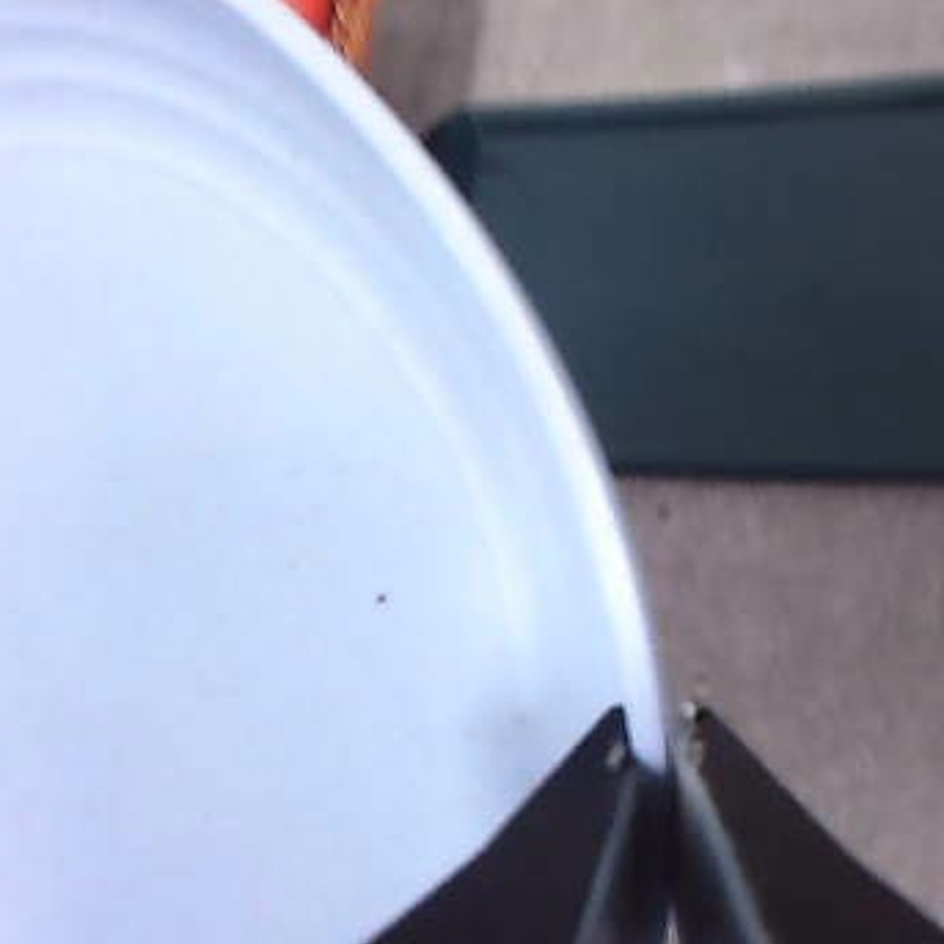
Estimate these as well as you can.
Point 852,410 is 0.000 metres above the table.
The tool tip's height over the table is 0.236 metres.
